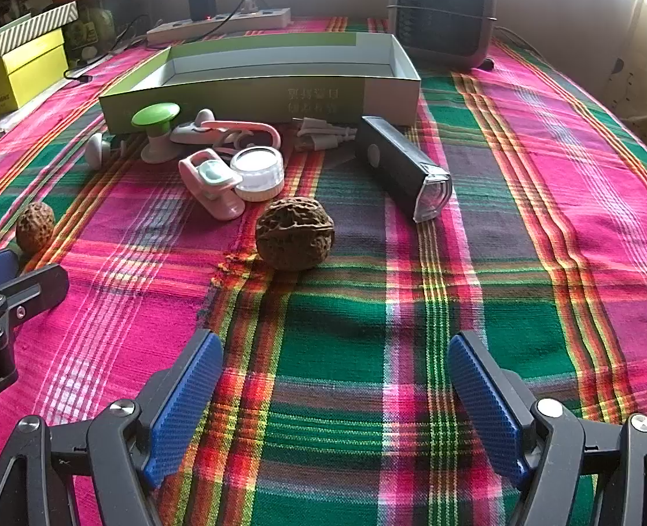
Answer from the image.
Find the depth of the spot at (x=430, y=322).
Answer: Around 5.1 in
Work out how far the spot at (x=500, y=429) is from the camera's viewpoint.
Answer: Around 2.8 in
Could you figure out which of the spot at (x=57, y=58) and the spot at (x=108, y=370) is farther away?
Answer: The spot at (x=57, y=58)
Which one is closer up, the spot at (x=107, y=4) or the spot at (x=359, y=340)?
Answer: The spot at (x=359, y=340)
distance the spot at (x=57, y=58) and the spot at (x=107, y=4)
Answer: Around 6.2 in
